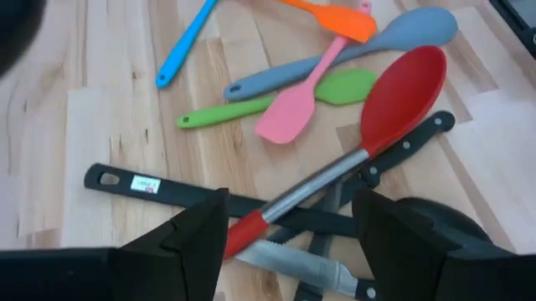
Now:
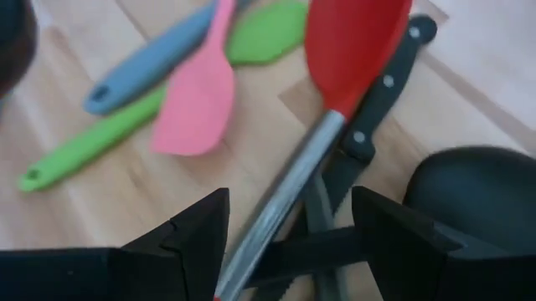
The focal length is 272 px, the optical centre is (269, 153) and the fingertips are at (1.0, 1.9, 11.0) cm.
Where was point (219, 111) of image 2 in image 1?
[298, 124]
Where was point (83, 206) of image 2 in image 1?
[203, 147]
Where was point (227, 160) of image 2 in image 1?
[291, 153]
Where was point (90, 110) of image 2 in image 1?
[225, 96]
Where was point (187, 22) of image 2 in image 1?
[297, 64]
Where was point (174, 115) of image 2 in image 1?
[272, 117]
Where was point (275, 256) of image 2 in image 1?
[296, 215]
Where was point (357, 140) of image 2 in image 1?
[371, 171]
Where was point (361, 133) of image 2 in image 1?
[375, 168]
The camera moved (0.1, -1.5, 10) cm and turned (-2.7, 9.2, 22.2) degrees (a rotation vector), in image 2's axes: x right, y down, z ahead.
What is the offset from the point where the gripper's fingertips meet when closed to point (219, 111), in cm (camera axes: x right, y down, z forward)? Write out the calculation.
Same point in image 1: (298, 124)
Lens distortion: small
Corrected for the turn = (298, 124) rotated by (2.7, -9.2, -22.2) degrees = (240, 111)
Disparity in x = 240 - 219 = 21 px
Pixels from centre = 240 - 269 = -29 px
Depth = (focal length * move right - pixels from centre * move ahead) / disparity = (272 * 0.1 - (-29) * 10) / 21 = (27.2 - (-290)) / 21 = 317.2 / 21 = 15.1 cm
Right of the camera = (x - centre x) * depth / focal length = (219 - 269) * 15.1 / 272 = -2.8 cm
Down from the camera = (y - centre y) * depth / focal length = (111 - 153) * 15.1 / 272 = -2.3 cm
Offset = (right, down, depth) - fingertips = (-2.8, -2.3, 15.1) - (1.0, 1.9, 11.0) = (-3.8, -4.2, 4.1) cm
If I closed now, would that point be between the fingertips? no
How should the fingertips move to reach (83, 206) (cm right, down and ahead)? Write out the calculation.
Same point in image 1: (203, 147)
Lens distortion: small
Corrected for the turn = (203, 147) rotated by (2.7, -9.2, -22.2) degrees = (156, 169)
Disparity in x = 156 - 83 = 73 px
Pixels from centre = 156 - 269 = -113 px
Depth = (focal length * move right - pixels from centre * move ahead) / disparity = (272 * 0.1 - (-113) * 10) / 73 = (27.2 - (-1130)) / 73 = 1157.2 / 73 = 15.9 cm
Right of the camera ≈ -11.0 cm
Down from the camera ≈ 3.2 cm
Offset = (right, down, depth) - fingertips = (-11.0, 3.2, 15.9) - (1.0, 1.9, 11.0) = (-12.0, 1.3, 4.9) cm
If I closed now, would that point be between the fingertips? no
